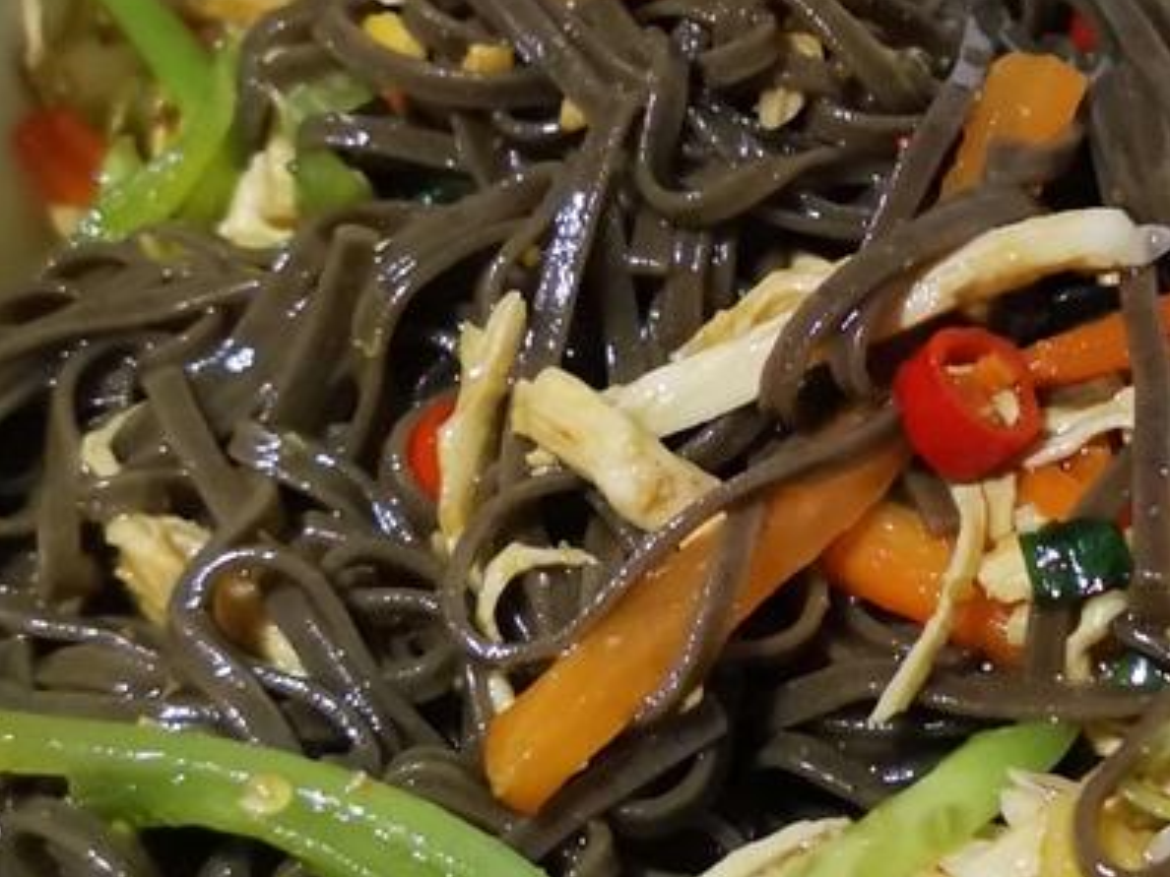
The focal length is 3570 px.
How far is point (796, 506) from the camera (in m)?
0.327
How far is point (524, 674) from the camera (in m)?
0.323
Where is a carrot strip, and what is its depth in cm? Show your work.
Position in the image: (660, 633)
Opposite edges: (486, 781), (899, 450)
Size in pixels = sqrt((899 - 486)^2 + (781 - 450)^2) = 529 px
Real size: about 4.7 cm
Distance from the camera = focal length * real size / size in pixels = 3570 * 4.7 / 529 = 31.7 cm
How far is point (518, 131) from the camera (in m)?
0.368
